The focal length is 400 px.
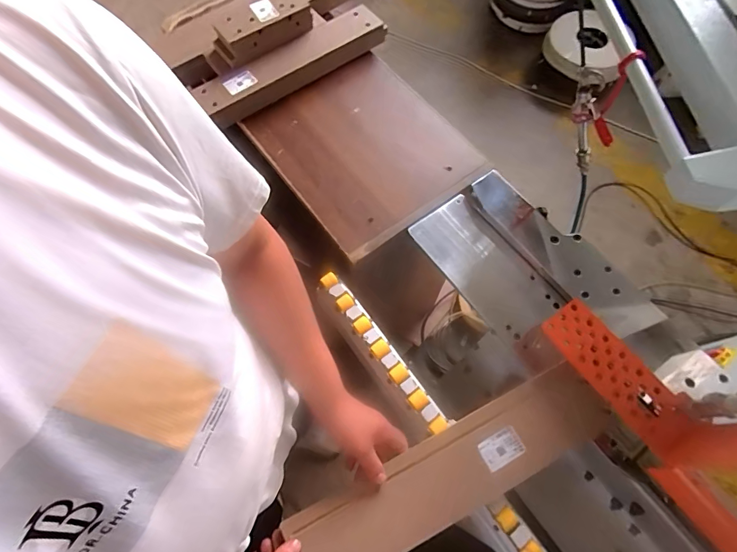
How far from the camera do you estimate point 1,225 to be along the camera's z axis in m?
0.17

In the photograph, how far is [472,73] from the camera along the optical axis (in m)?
2.33

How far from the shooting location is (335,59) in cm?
89.2

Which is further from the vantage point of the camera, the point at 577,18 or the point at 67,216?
the point at 577,18

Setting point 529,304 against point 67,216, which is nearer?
point 67,216

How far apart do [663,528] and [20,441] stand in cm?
79.4

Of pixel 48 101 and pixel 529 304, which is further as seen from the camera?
pixel 529 304

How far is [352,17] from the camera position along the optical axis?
895 mm

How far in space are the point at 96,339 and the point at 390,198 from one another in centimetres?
61.3

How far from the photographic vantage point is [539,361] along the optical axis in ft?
2.16

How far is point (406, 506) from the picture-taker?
54.9cm

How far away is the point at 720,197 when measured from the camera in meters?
0.47

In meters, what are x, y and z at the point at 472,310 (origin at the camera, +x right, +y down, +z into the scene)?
(0.402, 0.135, 1.548)

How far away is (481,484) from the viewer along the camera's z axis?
0.56m

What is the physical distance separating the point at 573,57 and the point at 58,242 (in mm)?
2614

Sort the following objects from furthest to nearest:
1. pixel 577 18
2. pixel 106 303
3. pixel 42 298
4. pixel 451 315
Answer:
pixel 577 18 > pixel 451 315 > pixel 106 303 > pixel 42 298

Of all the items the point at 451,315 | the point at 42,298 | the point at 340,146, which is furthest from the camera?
the point at 451,315

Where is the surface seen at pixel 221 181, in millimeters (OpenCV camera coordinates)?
(-121, -78, 329)

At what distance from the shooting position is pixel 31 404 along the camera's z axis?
18.4 centimetres

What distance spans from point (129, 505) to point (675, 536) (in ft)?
2.40

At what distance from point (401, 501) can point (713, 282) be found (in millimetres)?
1875

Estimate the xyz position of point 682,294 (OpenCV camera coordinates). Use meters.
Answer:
(1.360, 0.082, 1.732)

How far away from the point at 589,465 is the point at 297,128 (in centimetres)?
83.7
